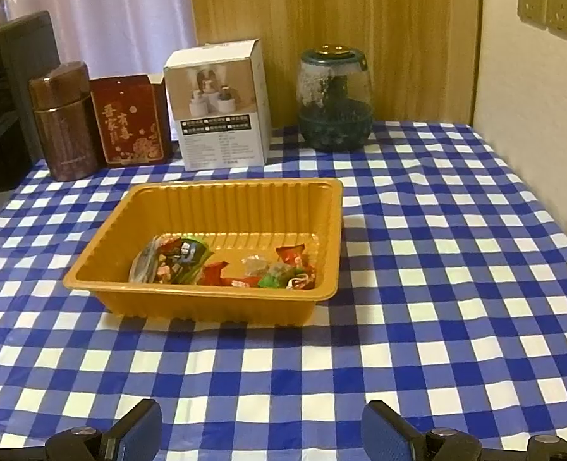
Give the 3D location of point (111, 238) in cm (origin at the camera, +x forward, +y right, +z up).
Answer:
(52.7, -19.9, -0.6)

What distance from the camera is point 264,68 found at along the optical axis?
815mm

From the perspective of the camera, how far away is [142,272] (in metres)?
0.49

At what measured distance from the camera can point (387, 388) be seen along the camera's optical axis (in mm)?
387

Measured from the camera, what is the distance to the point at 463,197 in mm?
649

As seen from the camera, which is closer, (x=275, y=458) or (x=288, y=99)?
(x=275, y=458)

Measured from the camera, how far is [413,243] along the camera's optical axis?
0.56m

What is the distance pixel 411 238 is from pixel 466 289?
0.11m

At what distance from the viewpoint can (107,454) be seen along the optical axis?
0.08 metres

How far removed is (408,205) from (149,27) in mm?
1312

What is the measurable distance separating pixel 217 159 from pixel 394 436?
2.269ft

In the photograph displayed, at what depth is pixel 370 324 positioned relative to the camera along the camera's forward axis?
457 millimetres

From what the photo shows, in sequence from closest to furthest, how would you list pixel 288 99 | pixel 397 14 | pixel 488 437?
pixel 488 437
pixel 397 14
pixel 288 99

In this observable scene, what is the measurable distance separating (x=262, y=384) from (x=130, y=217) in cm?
28.7

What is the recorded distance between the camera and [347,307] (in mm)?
478

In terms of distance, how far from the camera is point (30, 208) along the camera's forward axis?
0.71 m

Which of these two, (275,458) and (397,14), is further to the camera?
(397,14)

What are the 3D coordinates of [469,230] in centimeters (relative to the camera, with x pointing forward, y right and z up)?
(58.1, 24.1, 0.5)

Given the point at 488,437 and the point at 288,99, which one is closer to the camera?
the point at 488,437

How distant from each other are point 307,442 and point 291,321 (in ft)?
0.44

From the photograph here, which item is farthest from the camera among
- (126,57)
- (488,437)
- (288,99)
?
(126,57)

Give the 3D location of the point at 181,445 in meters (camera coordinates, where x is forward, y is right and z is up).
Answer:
(0.350, -0.083, -0.173)

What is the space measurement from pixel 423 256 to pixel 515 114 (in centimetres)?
34.8
